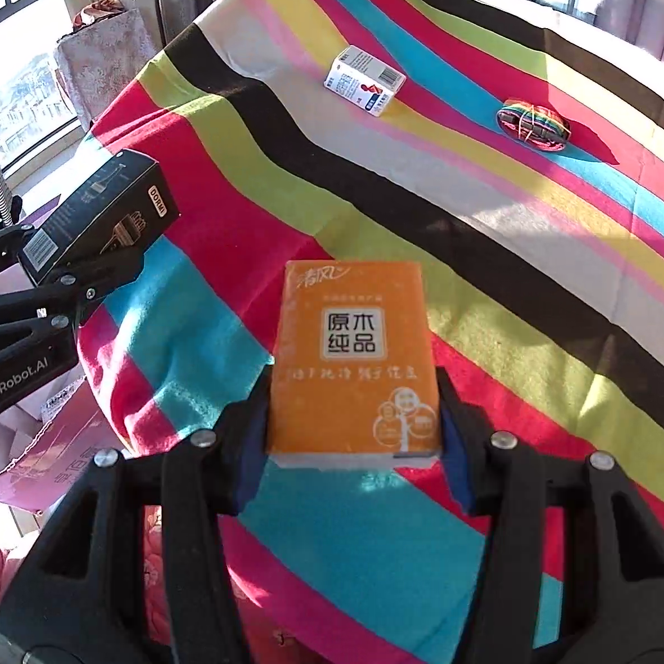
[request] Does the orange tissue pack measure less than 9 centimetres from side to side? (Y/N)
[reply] Y
